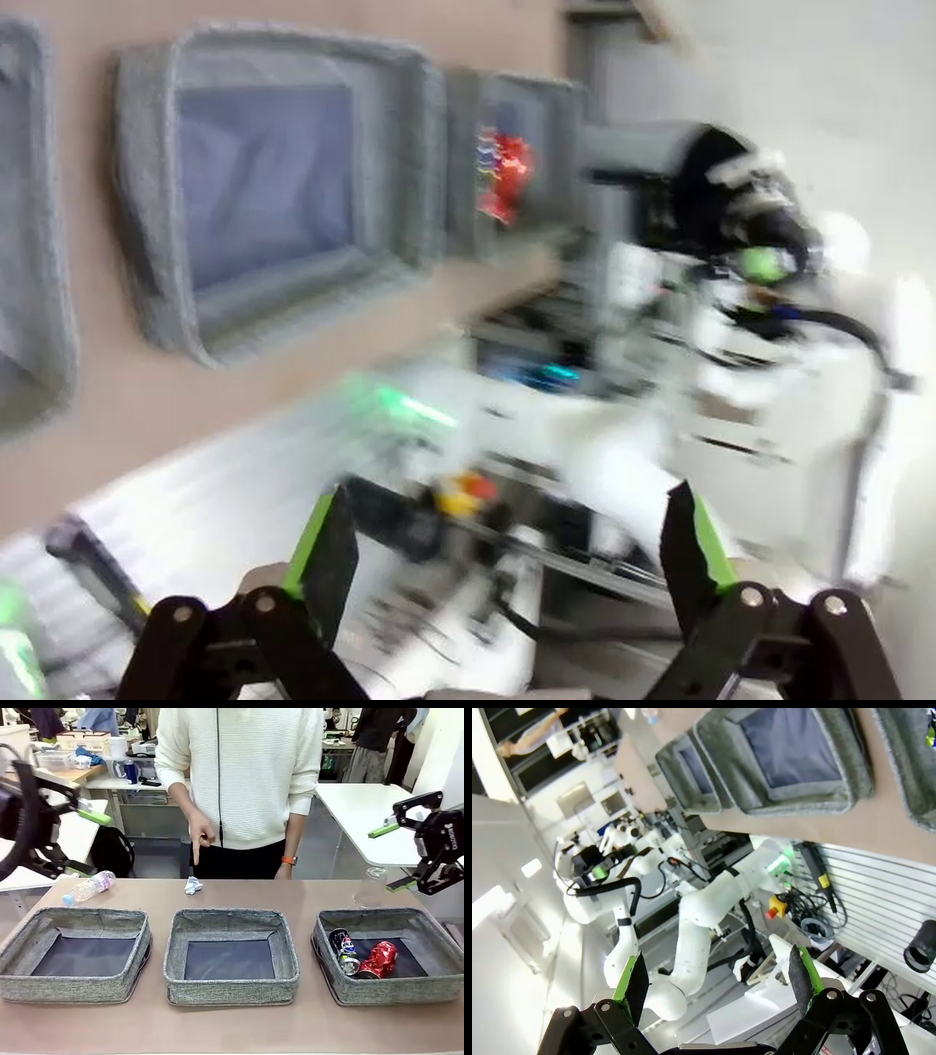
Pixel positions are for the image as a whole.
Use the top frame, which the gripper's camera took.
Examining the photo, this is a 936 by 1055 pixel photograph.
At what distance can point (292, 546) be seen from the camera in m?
0.752

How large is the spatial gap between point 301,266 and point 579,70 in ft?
11.272

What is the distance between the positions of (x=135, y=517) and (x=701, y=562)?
23.93 inches

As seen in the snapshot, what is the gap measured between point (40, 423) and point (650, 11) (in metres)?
2.014

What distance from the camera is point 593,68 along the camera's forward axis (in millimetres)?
3363

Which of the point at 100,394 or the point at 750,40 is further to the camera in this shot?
the point at 750,40

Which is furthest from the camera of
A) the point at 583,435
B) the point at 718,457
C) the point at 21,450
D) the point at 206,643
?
the point at 718,457

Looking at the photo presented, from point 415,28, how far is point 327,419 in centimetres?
52.0

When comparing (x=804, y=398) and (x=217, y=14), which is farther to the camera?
(x=804, y=398)

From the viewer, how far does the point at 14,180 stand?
0.836ft

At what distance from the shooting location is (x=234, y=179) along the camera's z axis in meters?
0.417

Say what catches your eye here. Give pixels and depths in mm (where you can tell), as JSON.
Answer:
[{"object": "red can", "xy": [503, 170]}, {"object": "basket wall", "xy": [145, 204], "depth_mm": 301}]

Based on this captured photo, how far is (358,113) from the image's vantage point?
0.512 meters

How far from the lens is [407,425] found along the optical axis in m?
0.902

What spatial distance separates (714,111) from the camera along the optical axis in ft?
9.908

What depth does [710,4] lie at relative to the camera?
110.87 inches

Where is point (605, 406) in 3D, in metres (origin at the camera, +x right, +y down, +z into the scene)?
(0.203, 0.083, 0.818)

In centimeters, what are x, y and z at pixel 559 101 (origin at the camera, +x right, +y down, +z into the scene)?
(13.3, -36.6, 77.8)
